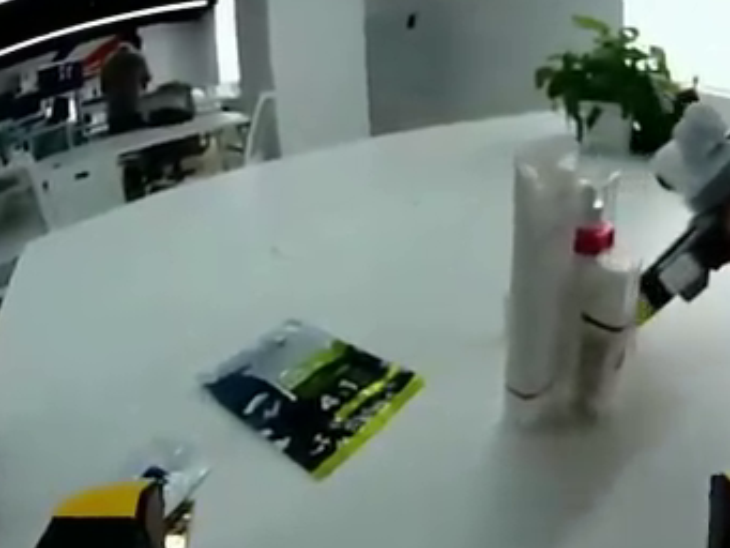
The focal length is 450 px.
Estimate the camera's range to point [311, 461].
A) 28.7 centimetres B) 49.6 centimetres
A
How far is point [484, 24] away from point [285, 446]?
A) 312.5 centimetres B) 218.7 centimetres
A
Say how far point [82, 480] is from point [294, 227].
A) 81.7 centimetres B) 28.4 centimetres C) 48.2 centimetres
C
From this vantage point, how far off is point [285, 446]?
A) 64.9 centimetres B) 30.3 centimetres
B
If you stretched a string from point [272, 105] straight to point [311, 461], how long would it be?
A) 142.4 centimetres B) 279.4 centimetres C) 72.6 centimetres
B
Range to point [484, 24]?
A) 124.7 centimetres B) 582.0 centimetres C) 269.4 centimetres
C
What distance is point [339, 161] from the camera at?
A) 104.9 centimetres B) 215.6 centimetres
A
